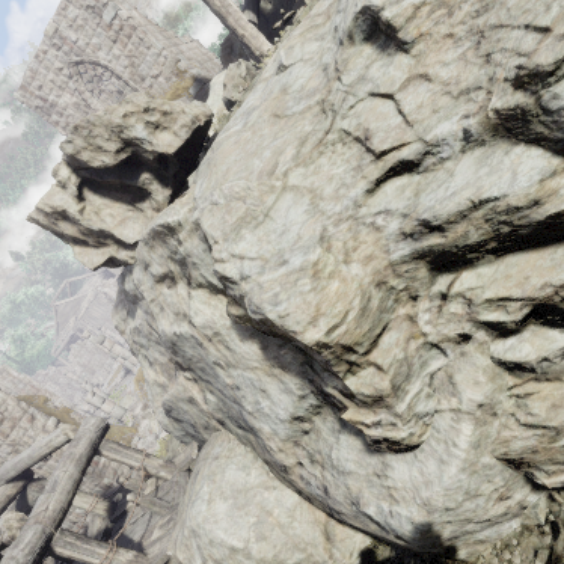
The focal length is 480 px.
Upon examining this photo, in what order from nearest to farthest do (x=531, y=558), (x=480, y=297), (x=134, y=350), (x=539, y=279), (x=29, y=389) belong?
1. (x=539, y=279)
2. (x=480, y=297)
3. (x=531, y=558)
4. (x=134, y=350)
5. (x=29, y=389)

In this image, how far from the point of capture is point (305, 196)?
5.40 metres

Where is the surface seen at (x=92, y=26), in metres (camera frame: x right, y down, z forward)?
(-7.70, -10.37, 20.41)

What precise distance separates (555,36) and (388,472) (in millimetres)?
4634

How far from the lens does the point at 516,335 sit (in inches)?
189

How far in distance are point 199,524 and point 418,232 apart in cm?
605

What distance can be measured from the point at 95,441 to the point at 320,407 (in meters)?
6.49

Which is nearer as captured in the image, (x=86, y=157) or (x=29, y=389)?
(x=86, y=157)

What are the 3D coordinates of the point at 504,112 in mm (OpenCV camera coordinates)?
(1895, -1434, 4150)

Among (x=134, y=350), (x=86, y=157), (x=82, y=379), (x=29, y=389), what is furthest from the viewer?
(x=82, y=379)

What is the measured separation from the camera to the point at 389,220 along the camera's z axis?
16.3 ft

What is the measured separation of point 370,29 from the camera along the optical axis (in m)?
5.19

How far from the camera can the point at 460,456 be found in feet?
16.4

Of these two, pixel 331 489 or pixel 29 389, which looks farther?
pixel 29 389

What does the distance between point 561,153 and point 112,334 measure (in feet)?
152

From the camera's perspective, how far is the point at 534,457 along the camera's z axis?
4934 mm

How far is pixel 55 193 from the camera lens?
352 inches

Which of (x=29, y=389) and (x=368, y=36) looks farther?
(x=29, y=389)

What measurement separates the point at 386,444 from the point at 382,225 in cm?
248

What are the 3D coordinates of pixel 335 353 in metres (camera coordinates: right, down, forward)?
(0.57, 0.76, 5.04)

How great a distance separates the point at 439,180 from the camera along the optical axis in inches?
182

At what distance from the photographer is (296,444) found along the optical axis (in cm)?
703

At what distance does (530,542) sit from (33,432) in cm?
1498
